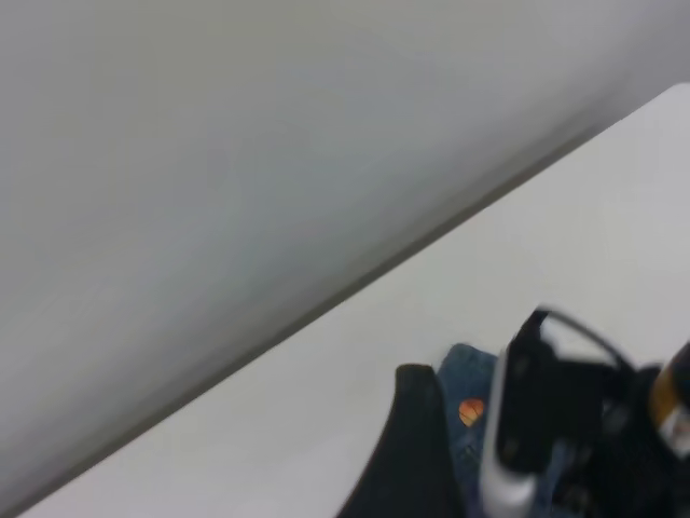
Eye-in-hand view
Query: Need depth of the surface at (51, 150) from the camera.
Result: 43.6 cm.
Query: Find the distance between the surface at (149, 62) and the surface at (51, 150).
Result: 8.6 cm.
Query: Tell me the distance between the camera and the surface at (19, 332).
Result: 52.4 cm.
Query: Which object, the surface at (149, 62) or the surface at (201, 239), has more distance to the camera?
Result: The surface at (201, 239).
Query: Now determine: the surface at (300, 482) or the surface at (145, 94), which is farther from the camera?
Result: The surface at (300, 482).
Query: Under 31 cm from the camera, the surface at (125, 386)? (Y/N)
Result: N.
